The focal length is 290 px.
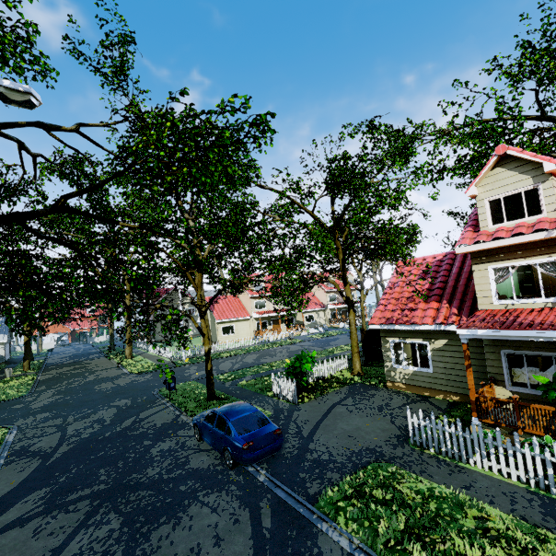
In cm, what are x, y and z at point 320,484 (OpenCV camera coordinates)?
(117, 568, 807)

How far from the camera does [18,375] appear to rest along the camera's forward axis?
30432mm

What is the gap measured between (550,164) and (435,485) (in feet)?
32.7

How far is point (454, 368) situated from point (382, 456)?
5863mm

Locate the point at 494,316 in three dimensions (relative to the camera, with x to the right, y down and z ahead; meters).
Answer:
(7.27, 1.31, 10.01)

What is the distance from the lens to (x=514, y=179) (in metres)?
10.2

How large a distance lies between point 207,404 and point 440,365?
11.5 meters

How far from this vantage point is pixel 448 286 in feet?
45.1

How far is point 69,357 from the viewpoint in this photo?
139 feet

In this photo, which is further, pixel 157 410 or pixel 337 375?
pixel 337 375

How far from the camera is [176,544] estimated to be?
6436 millimetres

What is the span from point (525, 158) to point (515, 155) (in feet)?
1.08

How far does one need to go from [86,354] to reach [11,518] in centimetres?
4231

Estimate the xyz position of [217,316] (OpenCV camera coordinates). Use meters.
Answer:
(-8.15, 5.22, 39.44)

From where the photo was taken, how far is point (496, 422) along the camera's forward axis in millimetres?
9231

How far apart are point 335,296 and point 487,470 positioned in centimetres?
4462

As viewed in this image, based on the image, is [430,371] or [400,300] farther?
[400,300]

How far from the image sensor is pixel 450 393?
1285 cm

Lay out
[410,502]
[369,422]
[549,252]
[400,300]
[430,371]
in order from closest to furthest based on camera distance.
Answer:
[410,502] → [549,252] → [369,422] → [430,371] → [400,300]

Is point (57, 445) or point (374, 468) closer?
point (374, 468)

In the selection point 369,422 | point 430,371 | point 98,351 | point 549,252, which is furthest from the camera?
point 98,351

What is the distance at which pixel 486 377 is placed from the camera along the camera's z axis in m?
11.7

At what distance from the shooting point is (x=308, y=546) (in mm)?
6126
